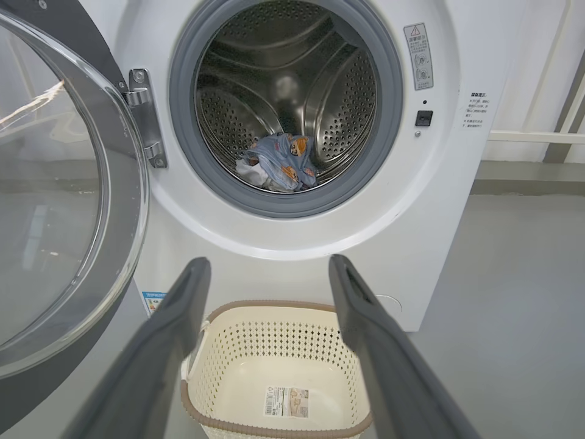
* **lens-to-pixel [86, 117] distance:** 26 cm
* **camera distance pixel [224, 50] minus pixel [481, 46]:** 23 cm
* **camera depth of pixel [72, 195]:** 27 cm
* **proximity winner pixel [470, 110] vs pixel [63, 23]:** pixel [63, 23]
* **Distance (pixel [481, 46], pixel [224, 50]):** 45 cm
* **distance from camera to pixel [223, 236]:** 50 cm
